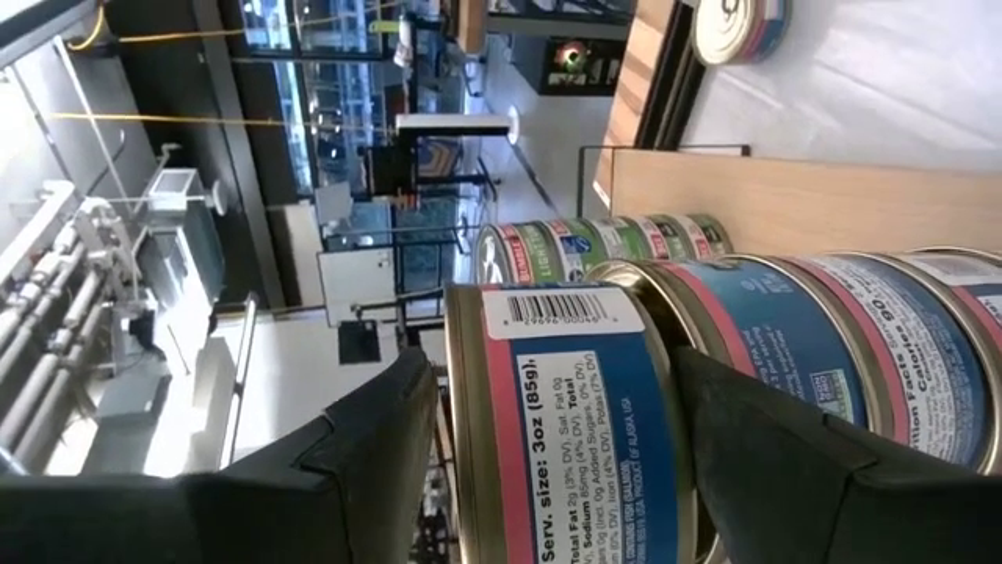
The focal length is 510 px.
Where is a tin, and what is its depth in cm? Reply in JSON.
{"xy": [575, 486], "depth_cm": 8.8}
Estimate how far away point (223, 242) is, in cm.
451.8
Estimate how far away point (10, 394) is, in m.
2.511
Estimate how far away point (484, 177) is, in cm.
441.1
